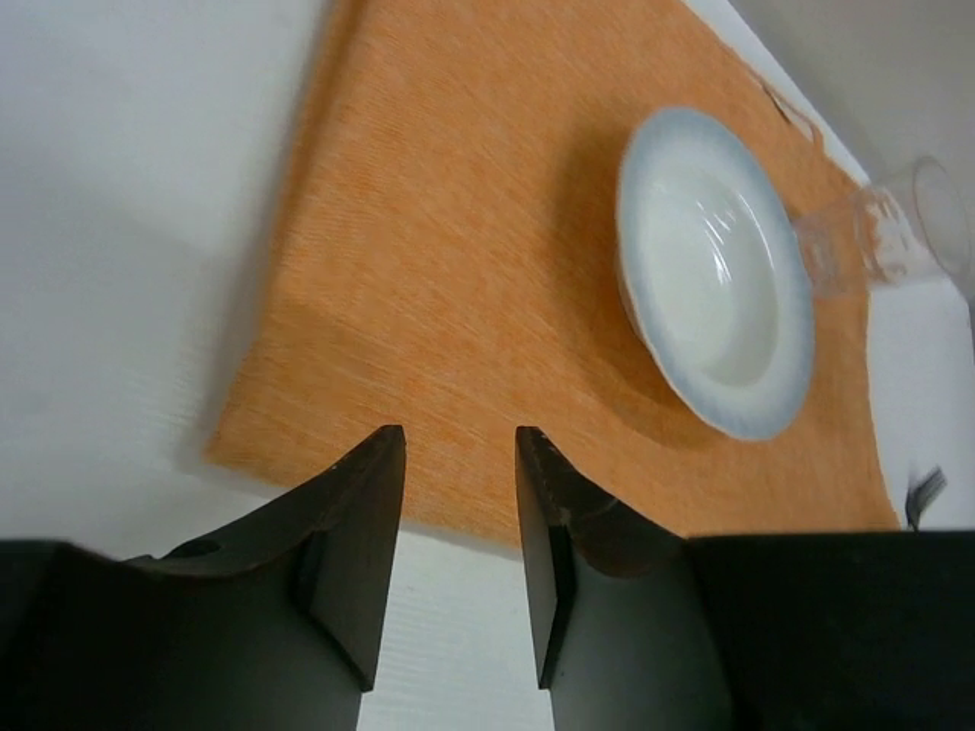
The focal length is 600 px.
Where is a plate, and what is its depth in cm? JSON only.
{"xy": [713, 274], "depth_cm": 35.2}
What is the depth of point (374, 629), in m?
0.111
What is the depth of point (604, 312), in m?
0.301
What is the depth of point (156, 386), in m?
0.181
